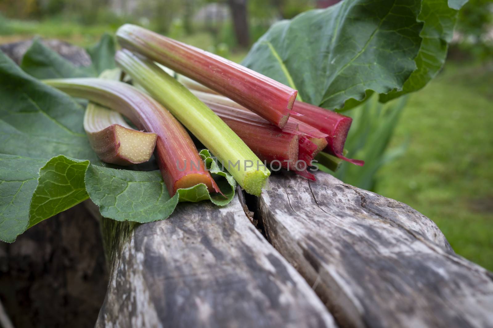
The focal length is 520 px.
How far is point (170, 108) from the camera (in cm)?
51.4
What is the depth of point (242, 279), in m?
0.348
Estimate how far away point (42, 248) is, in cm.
65.0
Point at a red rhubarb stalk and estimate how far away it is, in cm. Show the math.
Position in the image: (214, 73)
Endpoints: (118, 30), (292, 111)
Size in pixels = √((292 - 118)² + (111 - 30)²) = 192 px
Physical size ≈ 18.2 cm
Distance = focal length × physical size / size in pixels = 520 × 18.2 / 192 = 49.3 cm
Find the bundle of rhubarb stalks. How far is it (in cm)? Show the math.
Position in the image: (207, 112)
Endpoints: (46, 81), (362, 162)
Size in pixels = √((362 - 46)² + (162 - 81)²) = 326 px
Physical size ≈ 30.7 cm
Distance = focal length × physical size / size in pixels = 520 × 30.7 / 326 = 49.0 cm
